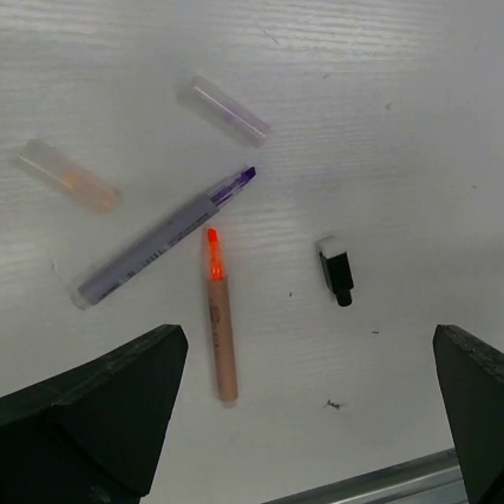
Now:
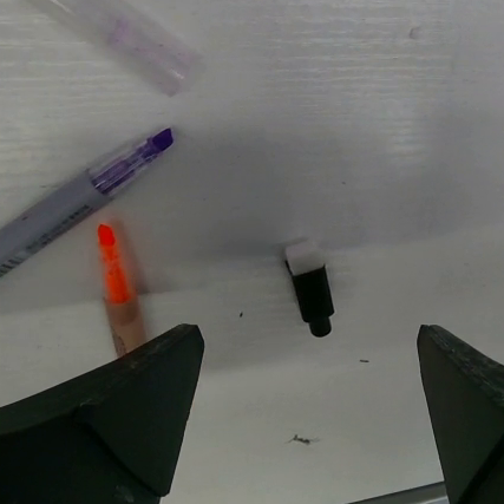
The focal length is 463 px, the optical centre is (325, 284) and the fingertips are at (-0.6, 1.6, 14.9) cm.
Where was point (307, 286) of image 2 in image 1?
[336, 266]
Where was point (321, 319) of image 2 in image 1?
[345, 291]
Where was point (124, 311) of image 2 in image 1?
[220, 285]
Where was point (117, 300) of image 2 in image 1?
[215, 279]
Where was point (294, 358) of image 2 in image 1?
[326, 328]
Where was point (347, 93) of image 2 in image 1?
[352, 143]
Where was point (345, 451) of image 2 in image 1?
[367, 416]
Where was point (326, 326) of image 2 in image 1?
[348, 297]
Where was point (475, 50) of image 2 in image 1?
[423, 114]
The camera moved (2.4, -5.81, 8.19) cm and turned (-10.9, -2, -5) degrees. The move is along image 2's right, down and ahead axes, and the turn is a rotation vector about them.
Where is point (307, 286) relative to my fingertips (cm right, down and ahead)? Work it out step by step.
Match in image 1: (336, 266)
Lens distortion: small
Corrected for the turn = (336, 266) rotated by (10.9, 2, 5) degrees = (358, 178)
Disparity in y = 178 - 286 = -108 px
Pixels from centre = 178 - 284 = -106 px
Depth = (focal length * move down - pixels from centre * move ahead) / disparity = (463 * (-5.81) - (-106) * 8.19) / (-108) = (-2690.03 - (-868.14)) / (-108) = -1821.89 / (-108) = 16.9 cm
Right of the camera = (x - centre x) * depth / focal length = (307 - 325) * 16.9 / 463 = -0.7 cm
Down from the camera = (y - centre y) * depth / focal length = (286 - 284) * 16.9 / 463 = 0.1 cm
From the fingertips = (right, down, depth) - fingertips = (-0.7, 0.1, 16.9) - (-0.6, 1.6, 14.9) = (-0.1, -1.5, 2.0) cm
If I closed now, would that point be between the fingertips? no
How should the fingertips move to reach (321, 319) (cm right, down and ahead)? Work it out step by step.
Match in image 1: (345, 291)
Lens distortion: small
Corrected for the turn = (345, 291) rotated by (10.9, 2, 5) degrees = (365, 205)
Disparity in y = 205 - 319 = -114 px
Pixels from centre = 205 - 284 = -79 px
Depth = (focal length * move down - pixels from centre * move ahead) / disparity = (463 * (-5.81) - (-79) * 8.19) / (-114) = (-2690.03 - (-647.01)) / (-114) = -2043.02 / (-114) = 17.9 cm
Right of the camera = (x - centre x) * depth / focal length = (321 - 325) * 17.9 / 463 = -0.2 cm
Down from the camera = (y - centre y) * depth / focal length = (319 - 284) * 17.9 / 463 = 1.4 cm
From the fingertips = (right, down, depth) - fingertips = (-0.2, 1.4, 17.9) - (-0.6, 1.6, 14.9) = (0.4, -0.2, 3.0) cm
If I closed now, would that point be between the fingertips? no
